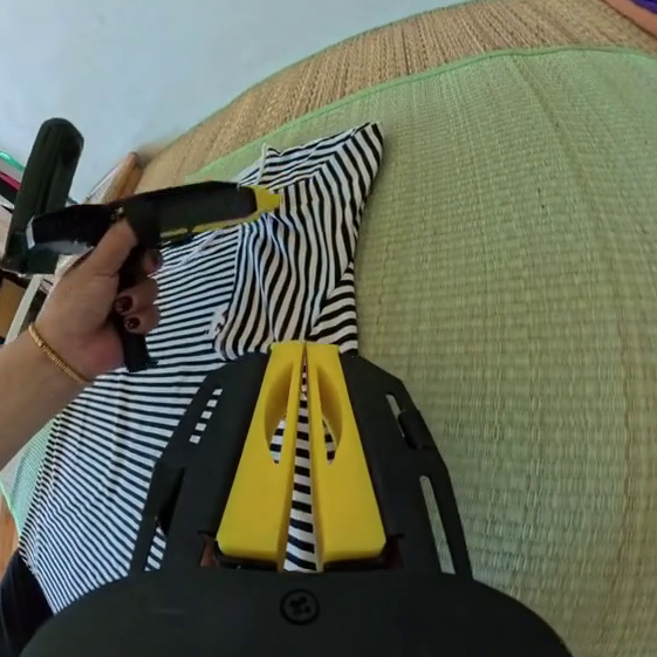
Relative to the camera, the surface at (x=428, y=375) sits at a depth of 7.3 inches.
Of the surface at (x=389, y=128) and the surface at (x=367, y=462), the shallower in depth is the surface at (x=367, y=462).
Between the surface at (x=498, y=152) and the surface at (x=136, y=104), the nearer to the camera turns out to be the surface at (x=498, y=152).
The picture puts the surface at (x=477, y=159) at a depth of 9.1 inches.
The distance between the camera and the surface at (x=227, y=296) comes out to 12.5 inches.
